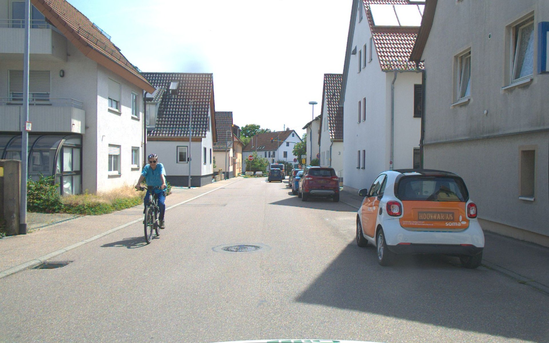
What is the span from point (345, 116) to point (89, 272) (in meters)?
26.4

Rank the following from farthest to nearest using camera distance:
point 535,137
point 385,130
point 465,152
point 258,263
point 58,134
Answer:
point 385,130
point 58,134
point 465,152
point 535,137
point 258,263

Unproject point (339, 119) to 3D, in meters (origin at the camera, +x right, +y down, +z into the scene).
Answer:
(5.04, -3.95, 38.47)

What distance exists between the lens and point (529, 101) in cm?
939

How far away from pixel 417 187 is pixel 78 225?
8.97m

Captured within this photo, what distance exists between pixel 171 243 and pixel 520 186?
23.9ft

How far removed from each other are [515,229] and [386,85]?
12.1 metres

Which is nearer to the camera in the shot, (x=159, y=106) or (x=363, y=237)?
(x=363, y=237)

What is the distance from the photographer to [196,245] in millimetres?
9167

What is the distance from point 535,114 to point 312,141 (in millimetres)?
46115

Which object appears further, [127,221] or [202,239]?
[127,221]

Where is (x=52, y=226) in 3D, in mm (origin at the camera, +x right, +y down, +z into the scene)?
(-5925, 1437, 12076)

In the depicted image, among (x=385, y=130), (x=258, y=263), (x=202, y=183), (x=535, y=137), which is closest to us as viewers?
(x=258, y=263)

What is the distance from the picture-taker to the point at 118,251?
8.66 meters

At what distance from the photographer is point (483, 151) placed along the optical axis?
11.2 metres

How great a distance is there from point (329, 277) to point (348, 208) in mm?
12124

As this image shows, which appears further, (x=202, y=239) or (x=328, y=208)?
(x=328, y=208)

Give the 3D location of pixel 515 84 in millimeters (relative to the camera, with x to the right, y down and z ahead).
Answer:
(5052, -1708, 9852)

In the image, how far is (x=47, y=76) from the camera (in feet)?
60.1

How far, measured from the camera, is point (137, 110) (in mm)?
24335

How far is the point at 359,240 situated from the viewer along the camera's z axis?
961 cm

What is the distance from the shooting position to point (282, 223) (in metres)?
12.9

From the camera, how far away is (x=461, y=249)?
7.24 metres
